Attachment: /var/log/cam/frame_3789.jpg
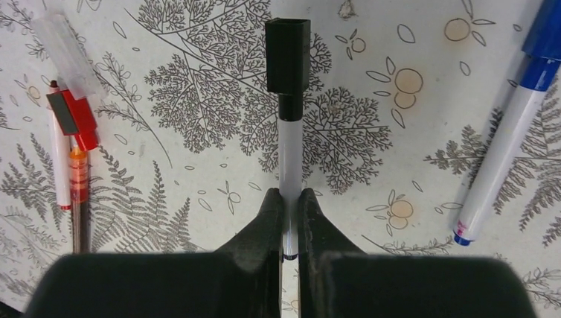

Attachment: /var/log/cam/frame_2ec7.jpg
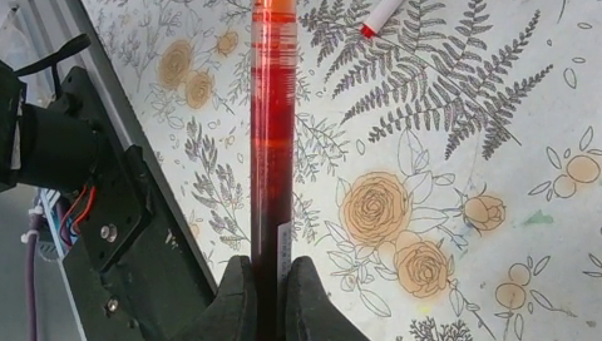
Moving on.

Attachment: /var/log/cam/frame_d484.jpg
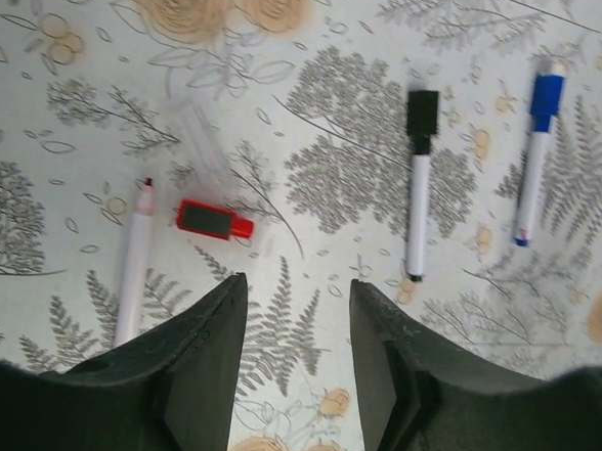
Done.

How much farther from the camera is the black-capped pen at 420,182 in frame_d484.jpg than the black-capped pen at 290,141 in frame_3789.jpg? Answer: 11.9 centimetres
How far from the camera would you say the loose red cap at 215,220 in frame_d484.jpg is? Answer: 19.3 centimetres
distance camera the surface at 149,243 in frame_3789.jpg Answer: 21.4 centimetres
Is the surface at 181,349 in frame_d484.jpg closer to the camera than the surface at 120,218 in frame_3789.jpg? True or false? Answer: true
